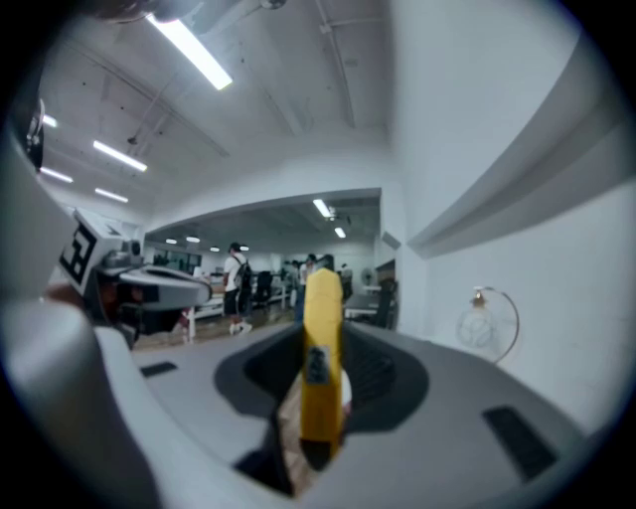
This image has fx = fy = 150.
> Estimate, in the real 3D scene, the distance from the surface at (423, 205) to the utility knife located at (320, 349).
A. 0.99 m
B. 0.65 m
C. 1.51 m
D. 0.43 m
A.
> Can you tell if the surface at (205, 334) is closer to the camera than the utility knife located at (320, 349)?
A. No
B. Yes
A.
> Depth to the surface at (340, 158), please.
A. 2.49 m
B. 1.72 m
B.
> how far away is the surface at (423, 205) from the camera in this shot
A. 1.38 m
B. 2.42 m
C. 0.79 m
C.
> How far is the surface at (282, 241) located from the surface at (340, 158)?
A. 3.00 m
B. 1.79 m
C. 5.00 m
C.
